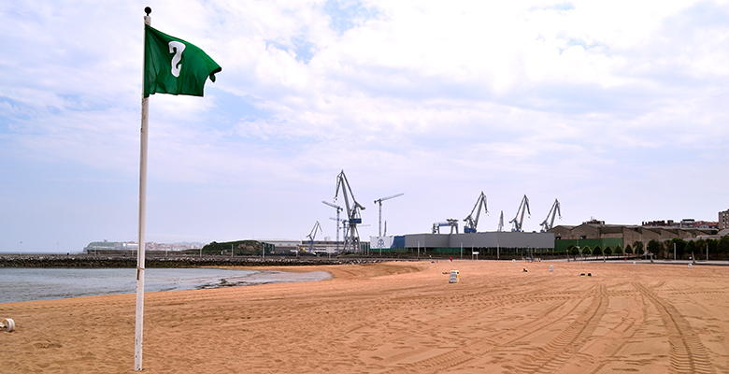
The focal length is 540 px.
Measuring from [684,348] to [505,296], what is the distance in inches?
396

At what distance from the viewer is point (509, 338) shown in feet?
38.2

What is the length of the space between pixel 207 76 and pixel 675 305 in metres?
16.7

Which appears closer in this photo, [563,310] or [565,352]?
[565,352]

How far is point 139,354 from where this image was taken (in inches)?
344

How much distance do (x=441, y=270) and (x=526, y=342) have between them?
39.5m

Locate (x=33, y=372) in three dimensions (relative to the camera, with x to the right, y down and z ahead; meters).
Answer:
(-5.40, 3.02, 8.77)

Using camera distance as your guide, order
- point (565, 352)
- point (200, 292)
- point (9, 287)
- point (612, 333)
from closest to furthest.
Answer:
point (565, 352), point (612, 333), point (200, 292), point (9, 287)

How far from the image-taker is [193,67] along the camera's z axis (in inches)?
333

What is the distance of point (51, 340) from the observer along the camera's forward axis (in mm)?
11594

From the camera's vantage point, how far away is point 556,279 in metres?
32.3

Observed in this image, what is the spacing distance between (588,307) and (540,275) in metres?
21.0

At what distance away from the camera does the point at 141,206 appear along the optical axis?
819cm

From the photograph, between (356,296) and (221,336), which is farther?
(356,296)

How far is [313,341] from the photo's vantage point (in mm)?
11648

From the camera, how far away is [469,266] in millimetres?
60656

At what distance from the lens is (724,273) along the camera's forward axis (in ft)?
141

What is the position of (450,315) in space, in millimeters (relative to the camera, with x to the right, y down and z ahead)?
(2462, 3659, 15312)

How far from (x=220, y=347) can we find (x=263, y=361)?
5.75 ft

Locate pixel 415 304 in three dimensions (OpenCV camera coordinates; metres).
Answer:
(1.74, 4.01, 18.39)

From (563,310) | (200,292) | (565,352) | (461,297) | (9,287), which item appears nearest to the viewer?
(565,352)

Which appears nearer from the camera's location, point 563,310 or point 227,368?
point 227,368

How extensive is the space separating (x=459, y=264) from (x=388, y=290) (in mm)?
50686
